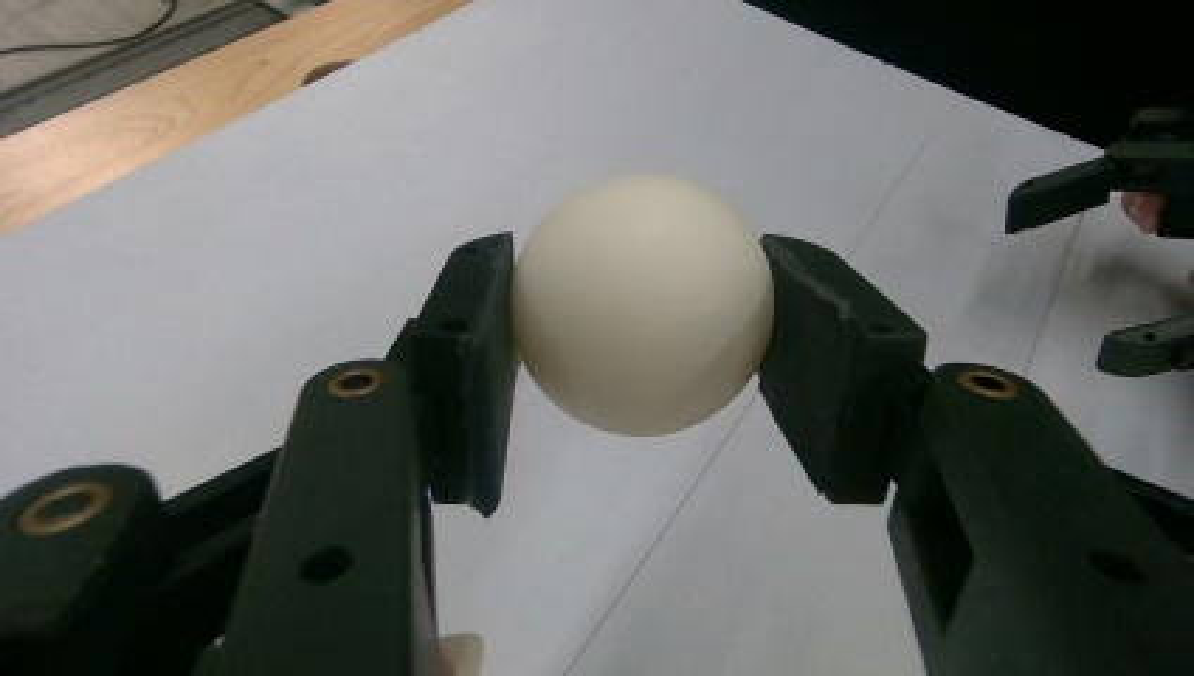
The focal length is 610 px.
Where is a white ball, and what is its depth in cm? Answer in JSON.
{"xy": [640, 297], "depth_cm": 9.2}
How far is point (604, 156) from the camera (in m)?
0.335
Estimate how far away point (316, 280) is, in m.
0.266
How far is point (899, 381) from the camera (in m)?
0.080
